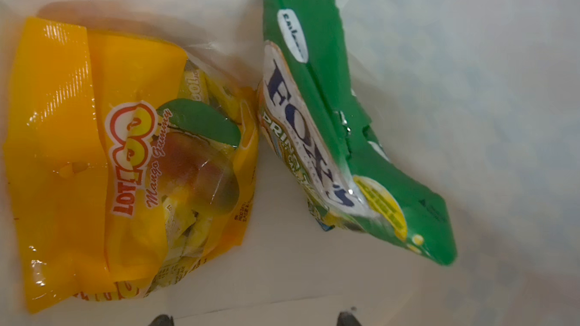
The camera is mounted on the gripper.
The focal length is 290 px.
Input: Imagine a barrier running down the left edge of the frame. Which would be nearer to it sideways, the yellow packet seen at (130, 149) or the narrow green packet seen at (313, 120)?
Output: The yellow packet
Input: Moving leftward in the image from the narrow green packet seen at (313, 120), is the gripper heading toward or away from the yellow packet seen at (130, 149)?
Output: Toward
